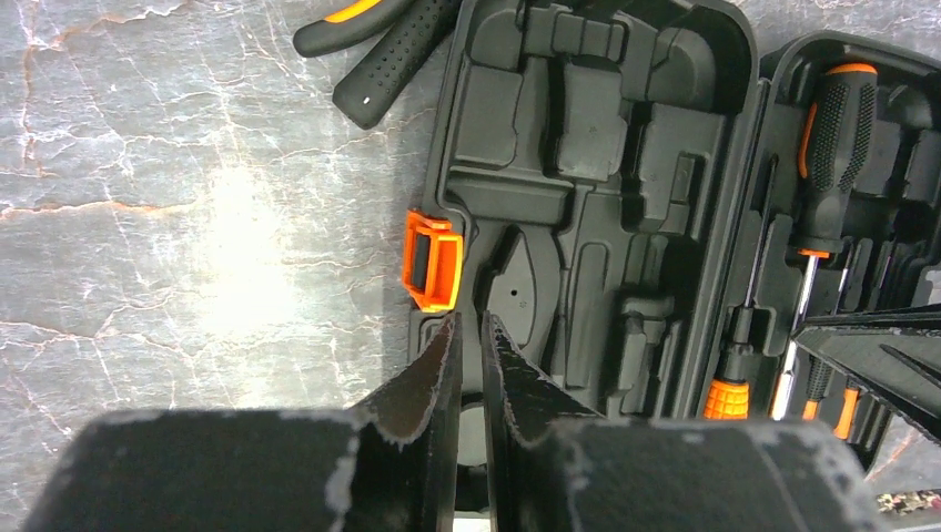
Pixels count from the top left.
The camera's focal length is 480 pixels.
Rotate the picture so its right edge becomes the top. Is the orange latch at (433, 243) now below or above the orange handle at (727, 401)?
Below.
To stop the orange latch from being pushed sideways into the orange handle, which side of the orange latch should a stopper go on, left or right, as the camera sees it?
Right.
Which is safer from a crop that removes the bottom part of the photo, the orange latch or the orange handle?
The orange latch.
